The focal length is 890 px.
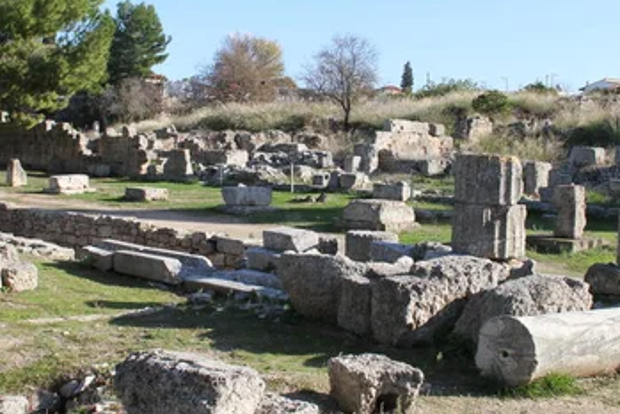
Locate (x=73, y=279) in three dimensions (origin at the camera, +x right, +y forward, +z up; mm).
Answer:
(-3270, 12262, -1007)

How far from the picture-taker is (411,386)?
5924 mm

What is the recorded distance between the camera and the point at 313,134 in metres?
40.2

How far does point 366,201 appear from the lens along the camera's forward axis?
701 inches

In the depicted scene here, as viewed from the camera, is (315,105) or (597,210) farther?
(315,105)

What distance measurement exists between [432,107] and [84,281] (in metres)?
31.4

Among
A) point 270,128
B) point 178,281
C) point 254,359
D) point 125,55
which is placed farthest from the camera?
point 125,55

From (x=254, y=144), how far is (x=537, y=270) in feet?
83.5

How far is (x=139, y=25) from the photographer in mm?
54380

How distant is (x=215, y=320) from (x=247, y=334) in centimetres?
81

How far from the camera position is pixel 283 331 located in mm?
9166

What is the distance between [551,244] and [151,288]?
281 inches

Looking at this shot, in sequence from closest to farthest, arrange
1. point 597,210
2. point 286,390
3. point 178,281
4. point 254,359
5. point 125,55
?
point 286,390
point 254,359
point 178,281
point 597,210
point 125,55

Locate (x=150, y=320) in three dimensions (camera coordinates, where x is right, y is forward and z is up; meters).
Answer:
(-1.73, 9.63, -1.23)

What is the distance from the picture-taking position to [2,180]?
2979 cm

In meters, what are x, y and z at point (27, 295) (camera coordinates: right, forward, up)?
(-3.41, 10.67, -1.07)

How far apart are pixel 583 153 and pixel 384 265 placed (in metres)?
17.8

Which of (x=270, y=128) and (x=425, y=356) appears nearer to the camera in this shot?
(x=425, y=356)

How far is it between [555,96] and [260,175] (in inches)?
759

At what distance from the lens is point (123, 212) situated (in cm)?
2078

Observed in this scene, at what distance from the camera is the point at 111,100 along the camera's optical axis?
51.4 m

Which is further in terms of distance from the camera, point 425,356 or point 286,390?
point 425,356

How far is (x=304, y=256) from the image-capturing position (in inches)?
381
